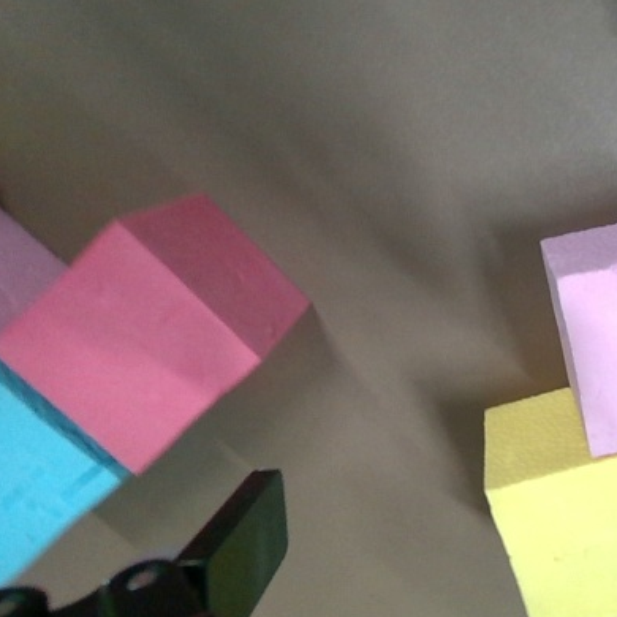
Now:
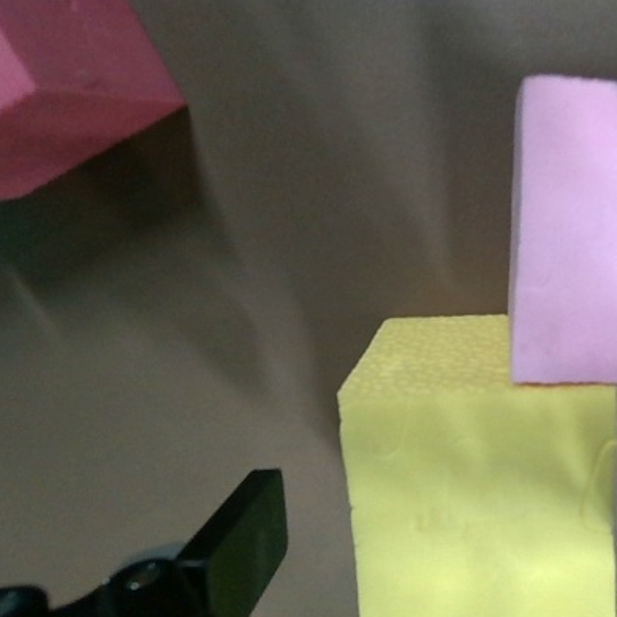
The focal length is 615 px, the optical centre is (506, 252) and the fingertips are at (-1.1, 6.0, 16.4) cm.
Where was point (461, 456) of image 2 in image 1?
[572, 509]
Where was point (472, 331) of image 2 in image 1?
[550, 410]
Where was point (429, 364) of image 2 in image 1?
[533, 450]
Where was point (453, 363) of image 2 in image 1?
[548, 445]
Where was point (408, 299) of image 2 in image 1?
[496, 386]
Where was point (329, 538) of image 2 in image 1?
[494, 576]
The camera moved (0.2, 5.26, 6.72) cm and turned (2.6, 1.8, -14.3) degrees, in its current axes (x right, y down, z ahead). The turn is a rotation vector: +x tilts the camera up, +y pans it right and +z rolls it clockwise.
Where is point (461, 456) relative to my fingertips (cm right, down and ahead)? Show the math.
Same point in image 1: (572, 509)
Lens distortion: small
Corrected for the turn = (572, 509) rotated by (-2.6, -1.8, 14.3) degrees = (484, 548)
Parallax in y = 548 - 456 = 92 px
Pixels from centre = 548 - 252 = 296 px
Depth = (focal length * move down - pixels from centre * move ahead) / parallax = (615 * 5.26 - 296 * 6.72) / 92 = (3234.9 - 1989.12) / 92 = 1245.78 / 92 = 13.5 cm
Right of the camera = (x - centre x) * depth / focal length = (461 - 506) * 13.5 / 615 = -1.0 cm
Down from the camera = (y - centre y) * depth / focal length = (456 - 252) * 13.5 / 615 = 4.5 cm
Offset = (right, down, depth) - fingertips = (-1.0, 4.5, 13.5) - (-1.1, 6.0, 16.4) = (0.1, -1.5, -2.9) cm
Between the fingers? maybe
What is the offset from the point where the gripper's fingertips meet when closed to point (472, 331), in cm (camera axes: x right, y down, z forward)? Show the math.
Same point in image 1: (550, 410)
Lens distortion: small
Corrected for the turn = (550, 410) rotated by (-2.6, -1.8, 14.3) degrees = (487, 443)
Parallax in y = 443 - 331 = 112 px
Pixels from centre = 443 - 252 = 191 px
Depth = (focal length * move down - pixels from centre * move ahead) / parallax = (615 * 5.26 - 191 * 6.72) / 112 = (3234.9 - 1283.52) / 112 = 1951.38 / 112 = 17.4 cm
Right of the camera = (x - centre x) * depth / focal length = (472 - 506) * 17.4 / 615 = -1.0 cm
Down from the camera = (y - centre y) * depth / focal length = (331 - 252) * 17.4 / 615 = 2.2 cm
Offset = (right, down, depth) - fingertips = (-1.0, 2.2, 17.4) - (-1.1, 6.0, 16.4) = (0.1, -3.8, 1.0) cm
Between the fingers? no
